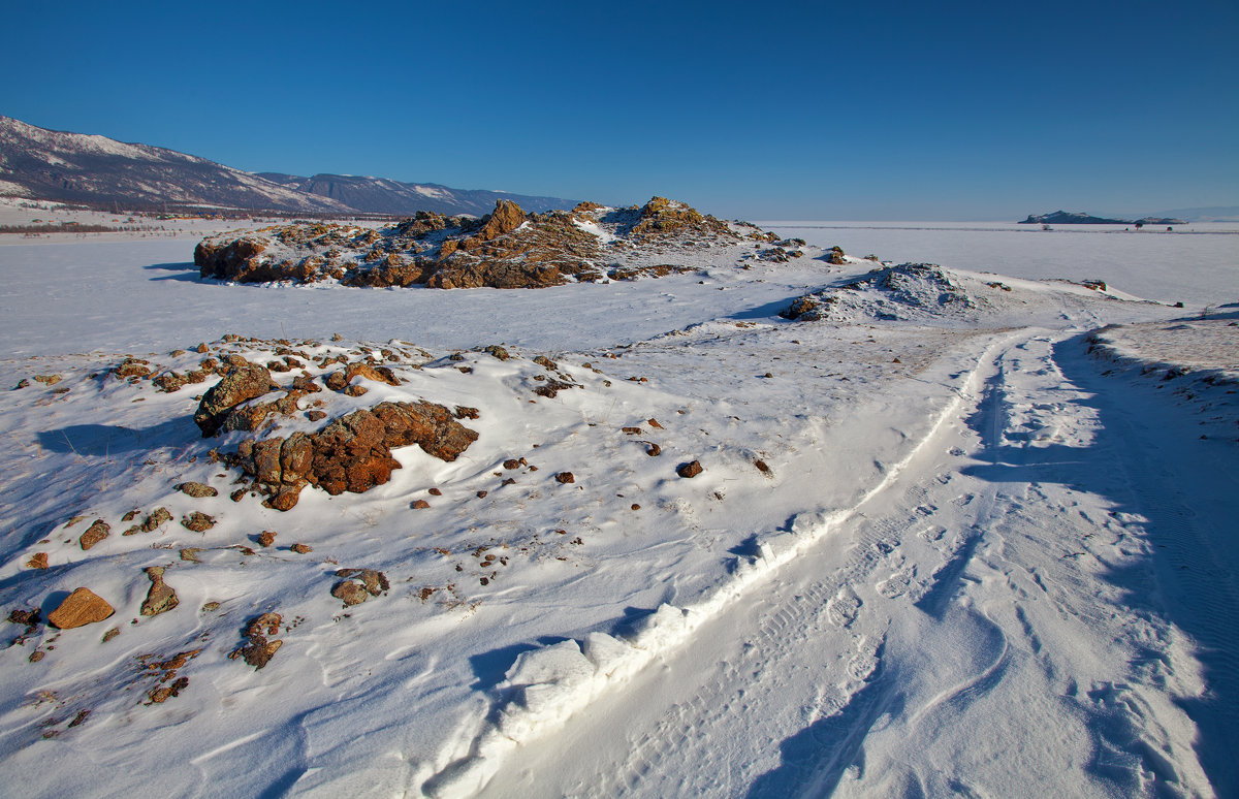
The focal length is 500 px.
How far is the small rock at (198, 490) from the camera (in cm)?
358.0
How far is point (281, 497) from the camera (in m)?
3.656
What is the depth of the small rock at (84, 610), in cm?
251.6
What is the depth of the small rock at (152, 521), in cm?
331.0
